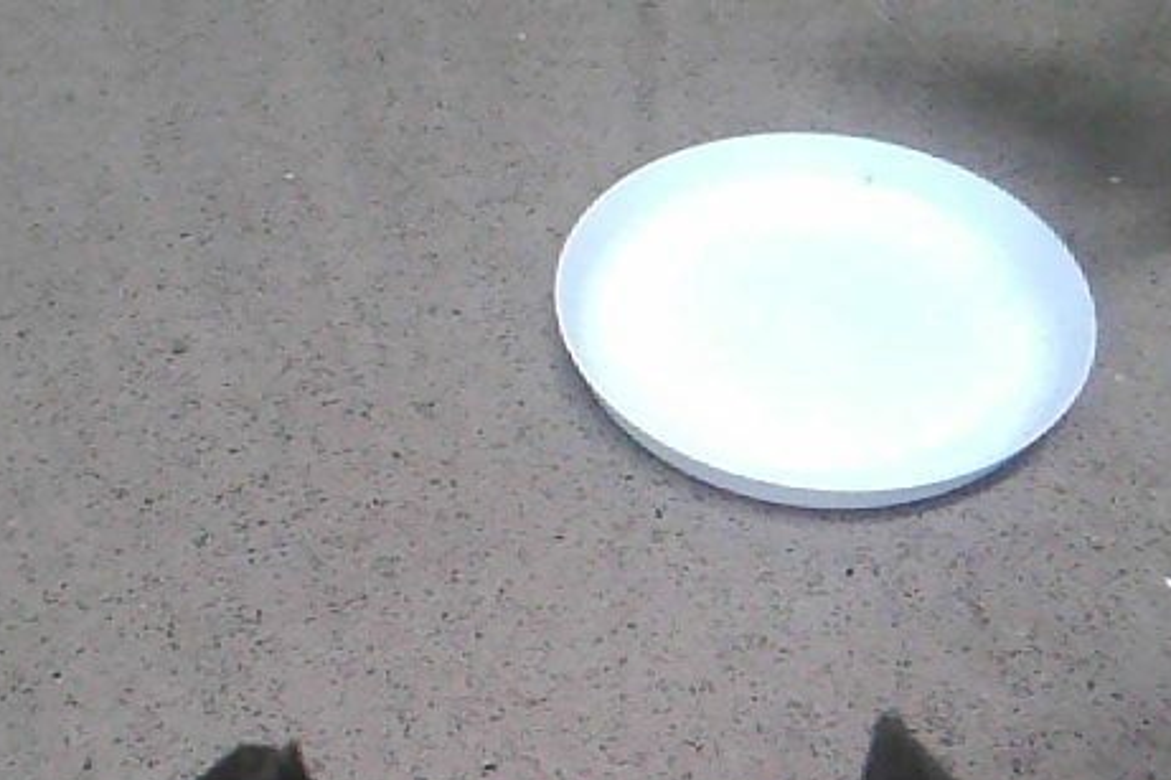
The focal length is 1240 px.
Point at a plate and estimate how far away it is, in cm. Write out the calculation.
Location: (816, 318)
Endpoints: (560, 320), (1093, 320)
Size in the image = 1093 - 560 = 533 px
Actual size ≈ 18.0 cm
Depth = focal length · actual size / size in the image = 1240 · 18.0 / 533 = 41.9 cm
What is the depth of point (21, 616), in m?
0.368
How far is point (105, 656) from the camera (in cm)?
35.9
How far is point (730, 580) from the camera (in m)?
0.376
